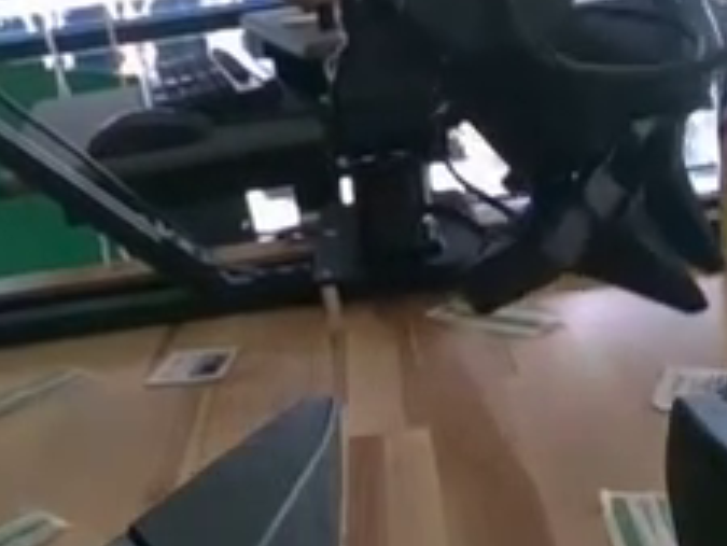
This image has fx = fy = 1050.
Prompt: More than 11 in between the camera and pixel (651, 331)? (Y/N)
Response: Y

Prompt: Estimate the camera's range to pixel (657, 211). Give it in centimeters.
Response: 46.9 cm

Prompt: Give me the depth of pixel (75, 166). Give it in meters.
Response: 0.821 m

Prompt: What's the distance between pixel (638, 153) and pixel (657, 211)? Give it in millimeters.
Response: 33 mm

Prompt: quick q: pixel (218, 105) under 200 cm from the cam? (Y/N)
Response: Y

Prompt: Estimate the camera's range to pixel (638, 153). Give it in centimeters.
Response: 45.1 cm

